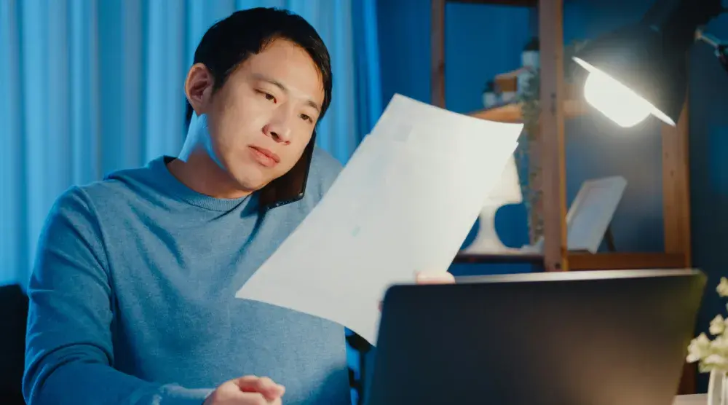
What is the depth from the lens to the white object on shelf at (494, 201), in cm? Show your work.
Edge pixels: (513, 154), (470, 253)
True size across the view ≈ 34.0 cm
Apparent size = √((513 - 470)² + (253 - 154)²) = 108 px
Focal length ≈ 670 px
Distance from the camera = focal length × true size / apparent size = 670 × 34.0 / 108 = 210.9 cm
